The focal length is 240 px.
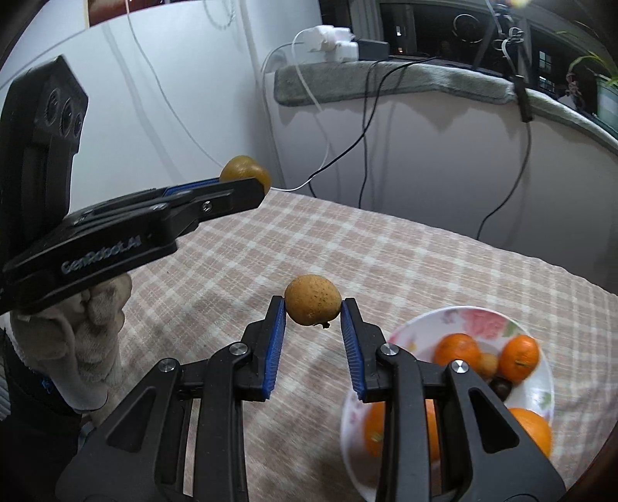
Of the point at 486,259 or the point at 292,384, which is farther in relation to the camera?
the point at 486,259

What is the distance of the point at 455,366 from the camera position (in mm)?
63

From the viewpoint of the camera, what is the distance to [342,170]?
475mm

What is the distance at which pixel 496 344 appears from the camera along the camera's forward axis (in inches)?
5.51

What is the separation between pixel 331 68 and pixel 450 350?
42.6 centimetres

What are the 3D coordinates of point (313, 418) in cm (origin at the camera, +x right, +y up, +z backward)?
(0.2, -13.5, -14.7)

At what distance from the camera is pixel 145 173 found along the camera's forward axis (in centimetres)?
29.3

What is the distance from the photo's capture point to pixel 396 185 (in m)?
0.430

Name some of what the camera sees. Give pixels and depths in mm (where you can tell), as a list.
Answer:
- small dark fruit (501, 387)
- plate (455, 320): 160 mm
- oranges (455, 350): 129 mm

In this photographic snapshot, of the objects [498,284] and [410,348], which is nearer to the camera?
[410,348]

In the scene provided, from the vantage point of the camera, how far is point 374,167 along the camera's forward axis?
42.9 centimetres

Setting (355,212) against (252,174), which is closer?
(252,174)

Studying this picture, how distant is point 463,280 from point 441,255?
42mm

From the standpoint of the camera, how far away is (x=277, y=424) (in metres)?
0.146

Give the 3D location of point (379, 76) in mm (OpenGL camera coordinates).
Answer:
(108, 263, -295)

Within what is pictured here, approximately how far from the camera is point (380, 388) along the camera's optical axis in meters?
0.064

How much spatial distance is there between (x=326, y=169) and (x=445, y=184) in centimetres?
24.8

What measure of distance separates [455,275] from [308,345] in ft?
0.557
